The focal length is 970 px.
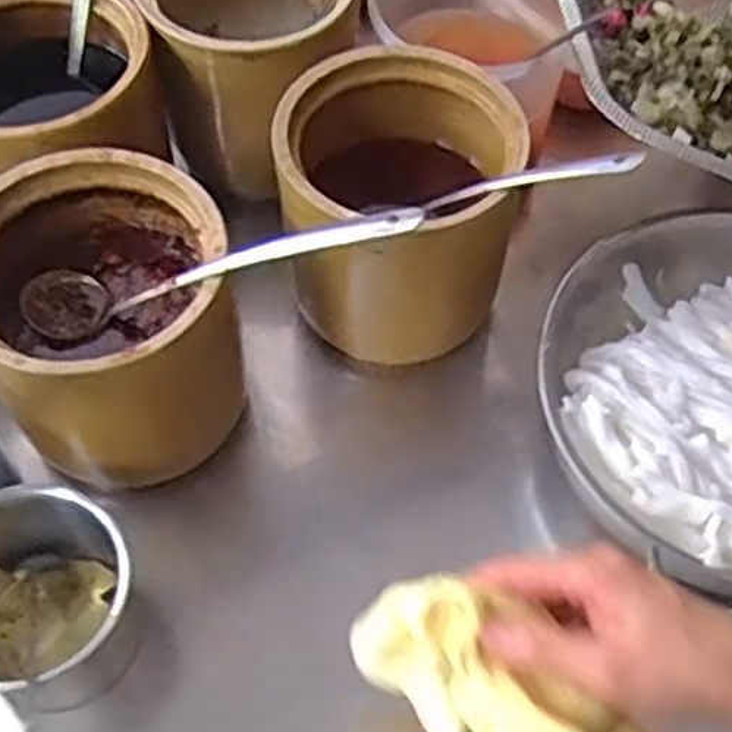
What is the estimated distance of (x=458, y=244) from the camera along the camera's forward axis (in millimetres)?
647

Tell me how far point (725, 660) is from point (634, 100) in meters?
0.392

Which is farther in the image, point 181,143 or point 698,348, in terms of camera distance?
point 181,143

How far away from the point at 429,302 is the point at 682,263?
23.3 centimetres

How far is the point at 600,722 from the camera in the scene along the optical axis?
406 mm

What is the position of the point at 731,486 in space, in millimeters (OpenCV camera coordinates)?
(228, 75, 595)

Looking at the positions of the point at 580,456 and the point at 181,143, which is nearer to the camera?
the point at 580,456

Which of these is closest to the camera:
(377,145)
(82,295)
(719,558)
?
(719,558)

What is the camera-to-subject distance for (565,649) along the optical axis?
40.6cm

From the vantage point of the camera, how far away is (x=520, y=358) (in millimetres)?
951

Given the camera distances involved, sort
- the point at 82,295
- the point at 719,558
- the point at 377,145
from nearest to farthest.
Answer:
the point at 719,558 → the point at 82,295 → the point at 377,145

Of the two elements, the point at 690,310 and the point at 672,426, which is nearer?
the point at 672,426

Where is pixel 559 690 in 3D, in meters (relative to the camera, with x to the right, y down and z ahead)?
(0.084, 0.141, 0.413)

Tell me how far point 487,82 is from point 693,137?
5.51 inches

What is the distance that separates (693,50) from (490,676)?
0.453 metres

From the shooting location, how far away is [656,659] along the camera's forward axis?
38.7 centimetres

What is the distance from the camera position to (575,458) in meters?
0.589

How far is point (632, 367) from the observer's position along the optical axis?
64.1 centimetres

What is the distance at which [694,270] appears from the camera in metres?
0.776

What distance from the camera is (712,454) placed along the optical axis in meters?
0.604

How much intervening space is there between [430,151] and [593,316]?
18.2 cm

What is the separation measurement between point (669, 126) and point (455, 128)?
0.485 ft

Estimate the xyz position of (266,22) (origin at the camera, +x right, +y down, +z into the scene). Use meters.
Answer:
(-0.079, -0.274, 0.792)
